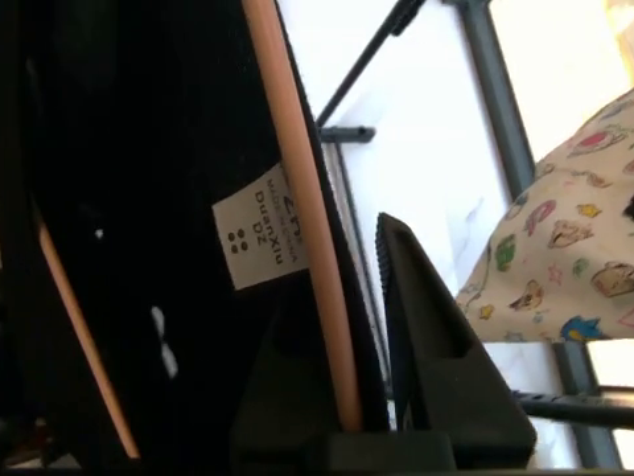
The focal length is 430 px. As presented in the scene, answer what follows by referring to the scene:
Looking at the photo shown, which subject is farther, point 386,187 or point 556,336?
point 386,187

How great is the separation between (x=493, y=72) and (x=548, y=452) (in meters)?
1.28

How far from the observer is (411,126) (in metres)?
1.42

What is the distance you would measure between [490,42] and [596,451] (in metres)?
1.41

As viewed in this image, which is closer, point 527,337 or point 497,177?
point 527,337

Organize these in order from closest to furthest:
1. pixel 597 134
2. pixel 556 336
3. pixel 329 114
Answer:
pixel 556 336, pixel 597 134, pixel 329 114

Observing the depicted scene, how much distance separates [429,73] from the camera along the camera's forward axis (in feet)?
4.93

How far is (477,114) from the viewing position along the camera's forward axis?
1536 mm

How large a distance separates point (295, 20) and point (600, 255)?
121.7 centimetres

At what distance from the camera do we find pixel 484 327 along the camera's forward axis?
1.725 feet

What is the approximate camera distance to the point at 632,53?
1.12 meters

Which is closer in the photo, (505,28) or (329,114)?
(329,114)

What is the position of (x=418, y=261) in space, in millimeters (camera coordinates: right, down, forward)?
(28, 6, 117)

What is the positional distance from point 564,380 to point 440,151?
840mm

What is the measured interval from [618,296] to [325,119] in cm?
88.9

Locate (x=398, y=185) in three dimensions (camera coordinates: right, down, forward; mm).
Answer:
(253, -164, 1339)

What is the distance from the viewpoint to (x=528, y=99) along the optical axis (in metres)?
1.47

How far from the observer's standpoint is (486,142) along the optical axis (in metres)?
1.52

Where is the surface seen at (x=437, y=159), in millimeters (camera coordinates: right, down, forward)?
(401, -262, 1421)

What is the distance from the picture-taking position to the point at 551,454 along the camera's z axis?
1273 mm

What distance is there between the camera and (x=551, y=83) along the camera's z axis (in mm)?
1376

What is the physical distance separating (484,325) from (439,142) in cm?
103.3

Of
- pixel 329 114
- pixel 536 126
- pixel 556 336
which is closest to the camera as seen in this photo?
pixel 556 336
